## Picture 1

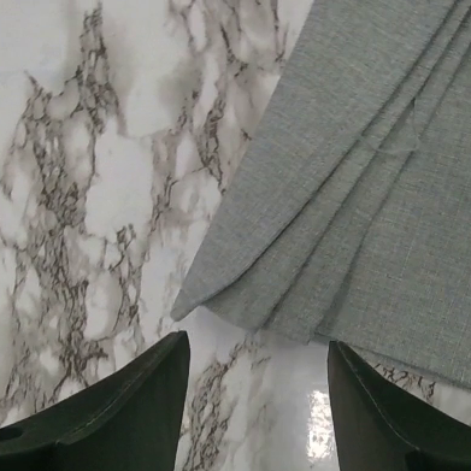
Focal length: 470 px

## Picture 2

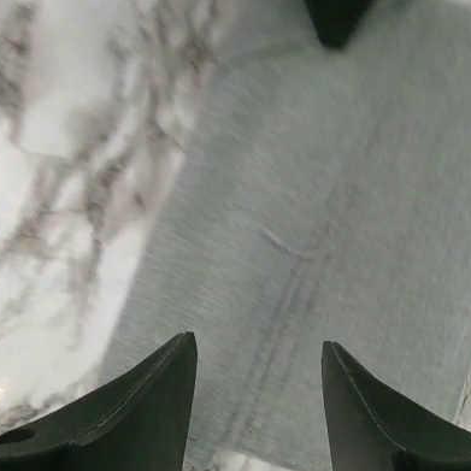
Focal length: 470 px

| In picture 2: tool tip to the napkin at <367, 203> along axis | 11 cm |
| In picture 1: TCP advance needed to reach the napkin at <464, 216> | 9 cm |
